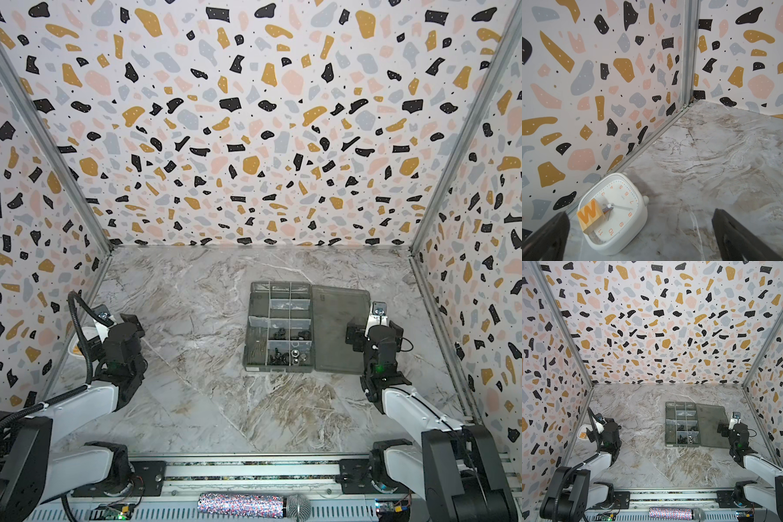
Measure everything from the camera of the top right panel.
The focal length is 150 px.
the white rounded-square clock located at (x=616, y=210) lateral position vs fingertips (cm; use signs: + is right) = -3.6
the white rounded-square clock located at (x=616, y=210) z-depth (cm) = 22.0
